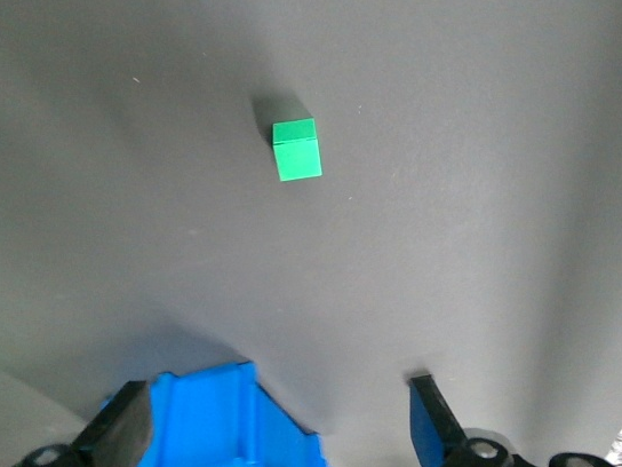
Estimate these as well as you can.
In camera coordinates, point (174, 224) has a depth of 437 mm.
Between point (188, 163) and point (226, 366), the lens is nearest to point (188, 163).
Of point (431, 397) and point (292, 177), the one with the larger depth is point (292, 177).
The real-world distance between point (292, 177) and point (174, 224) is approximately 143 mm.
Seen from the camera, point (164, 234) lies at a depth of 444 mm.
